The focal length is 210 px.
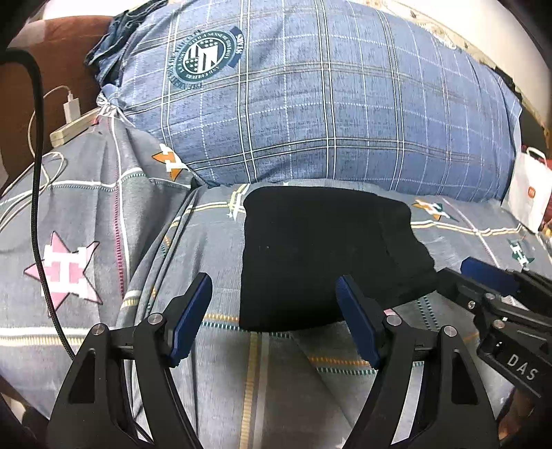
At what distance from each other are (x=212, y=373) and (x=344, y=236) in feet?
0.585

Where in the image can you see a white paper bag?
(529, 193)

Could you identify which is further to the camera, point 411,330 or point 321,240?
point 321,240

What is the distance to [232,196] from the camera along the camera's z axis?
0.365 metres

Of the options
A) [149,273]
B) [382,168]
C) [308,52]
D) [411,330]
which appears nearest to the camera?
[411,330]

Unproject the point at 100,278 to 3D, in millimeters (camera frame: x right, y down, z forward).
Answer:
(-188, 56, 170)

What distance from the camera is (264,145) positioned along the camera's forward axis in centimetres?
37.2

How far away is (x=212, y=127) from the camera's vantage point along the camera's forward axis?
35.4 cm

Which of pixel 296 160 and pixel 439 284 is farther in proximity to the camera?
pixel 296 160

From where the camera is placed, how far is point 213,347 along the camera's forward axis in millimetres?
169

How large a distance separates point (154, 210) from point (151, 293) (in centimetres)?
12.0

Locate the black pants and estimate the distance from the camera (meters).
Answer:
(317, 255), 0.182 meters

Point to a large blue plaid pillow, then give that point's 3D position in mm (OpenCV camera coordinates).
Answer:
[327,104], at (101, -228, 341)

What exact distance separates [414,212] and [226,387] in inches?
15.22

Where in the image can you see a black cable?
(37,193)

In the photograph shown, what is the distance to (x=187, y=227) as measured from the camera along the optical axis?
0.304 meters

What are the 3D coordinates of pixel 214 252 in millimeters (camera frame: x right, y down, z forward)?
(-75, 32, 261)

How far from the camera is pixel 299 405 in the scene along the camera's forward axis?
12.7 cm

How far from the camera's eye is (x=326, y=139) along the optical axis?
14.43 inches

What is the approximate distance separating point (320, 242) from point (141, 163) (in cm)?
30.2

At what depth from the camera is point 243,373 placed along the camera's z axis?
0.151 metres
